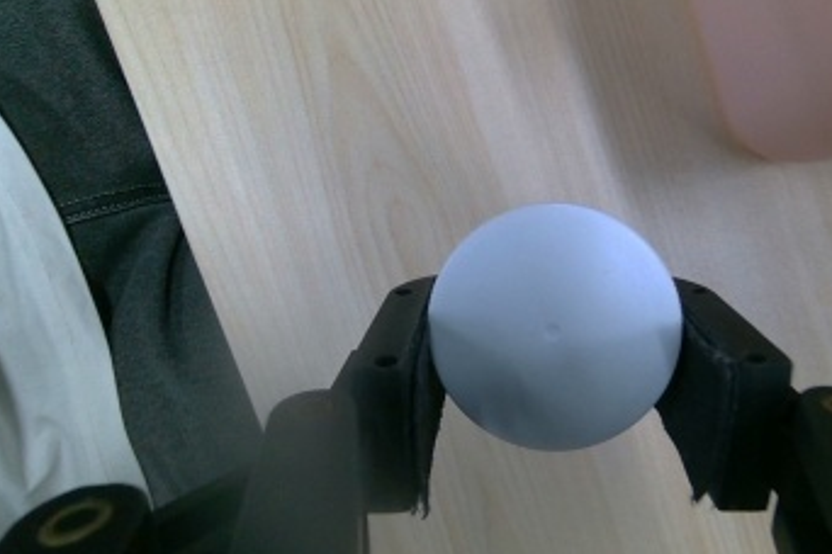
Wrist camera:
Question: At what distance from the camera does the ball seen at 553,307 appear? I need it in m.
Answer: It's 0.075 m away.

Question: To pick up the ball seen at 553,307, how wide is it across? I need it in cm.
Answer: About 3.7 cm across.

